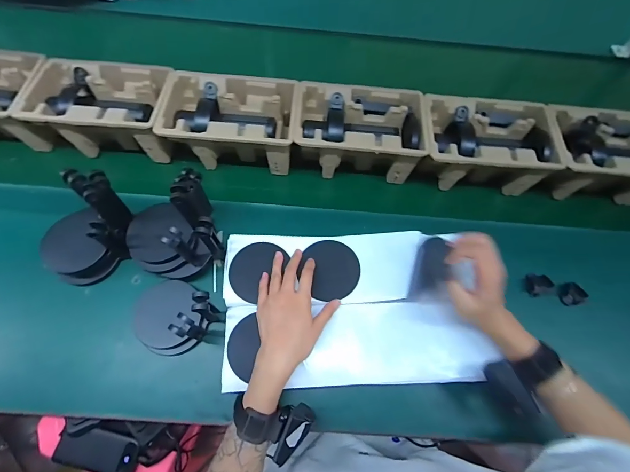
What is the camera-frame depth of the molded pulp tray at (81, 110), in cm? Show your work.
Edges: (12, 114), (153, 124)
Actual size across the line of sight ~ 26.0 cm
Apparent size = sqrt((153 - 12)**2 + (124 - 114)**2) = 141 px
Focal length ~ 320 px
Depth = focal length * actual size / apparent size = 320 * 26.0 / 141 = 59.0 cm
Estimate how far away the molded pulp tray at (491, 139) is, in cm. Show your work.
Edges: (426, 156), (565, 166)
Actual size across the line of sight ~ 25.7 cm
Apparent size = sqrt((565 - 426)**2 + (166 - 156)**2) = 139 px
Depth = focal length * actual size / apparent size = 320 * 25.7 / 139 = 59.2 cm
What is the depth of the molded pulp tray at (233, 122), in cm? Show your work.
Edges: (152, 128), (292, 140)
Actual size across the line of sight ~ 25.7 cm
Apparent size = sqrt((292 - 152)**2 + (140 - 128)**2) = 141 px
Depth = focal length * actual size / apparent size = 320 * 25.7 / 141 = 58.3 cm
